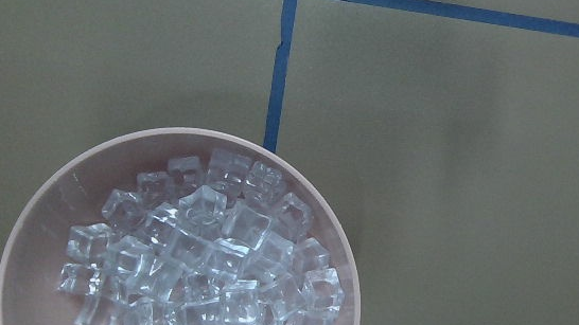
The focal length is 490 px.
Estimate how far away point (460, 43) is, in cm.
37.5
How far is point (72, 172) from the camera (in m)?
0.28
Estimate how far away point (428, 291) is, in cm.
37.8
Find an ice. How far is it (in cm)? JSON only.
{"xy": [88, 240], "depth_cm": 31.7}
